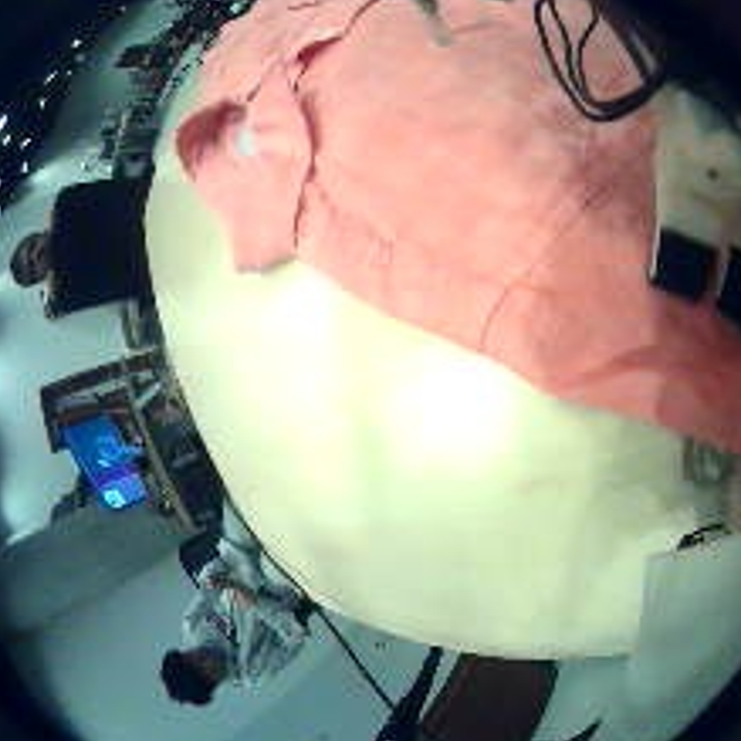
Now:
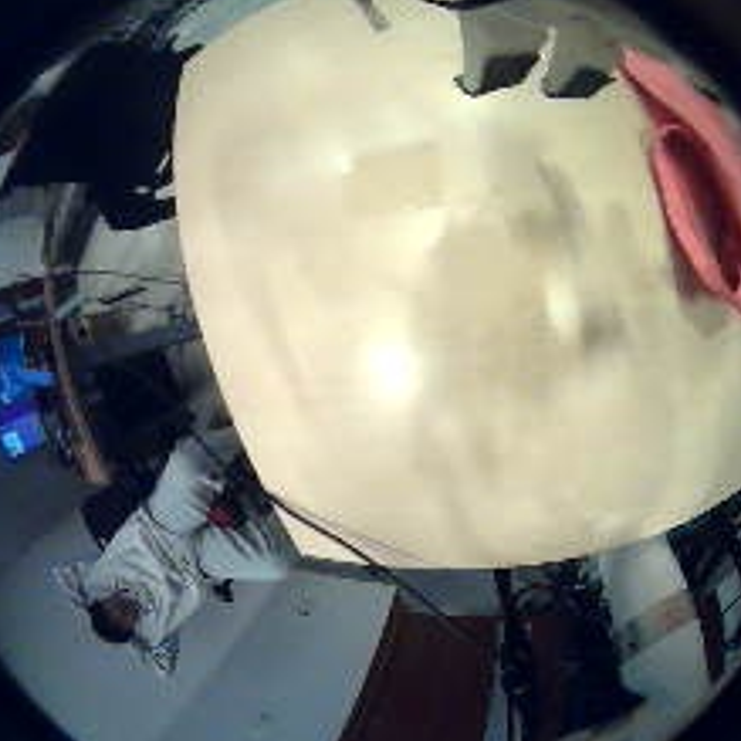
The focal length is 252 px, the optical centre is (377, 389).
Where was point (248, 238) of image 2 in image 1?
[194, 381]
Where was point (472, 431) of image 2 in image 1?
[319, 524]
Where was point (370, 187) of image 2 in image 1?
[215, 347]
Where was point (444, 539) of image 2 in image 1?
[358, 605]
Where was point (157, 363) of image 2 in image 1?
hidden
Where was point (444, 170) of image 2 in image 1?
[232, 323]
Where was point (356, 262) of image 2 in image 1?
[227, 401]
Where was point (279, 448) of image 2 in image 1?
[251, 516]
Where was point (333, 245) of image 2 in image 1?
[217, 389]
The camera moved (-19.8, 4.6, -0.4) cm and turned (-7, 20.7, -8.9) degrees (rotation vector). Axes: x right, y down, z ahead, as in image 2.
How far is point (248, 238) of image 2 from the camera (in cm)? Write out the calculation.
Match in image 1: (194, 381)
Lens distortion: too large to triangulate
Depth by eye: about 17.5 cm
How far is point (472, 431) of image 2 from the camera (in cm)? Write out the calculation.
Match in image 1: (319, 524)
Lens distortion: too large to triangulate
Depth by eye: about 17.5 cm
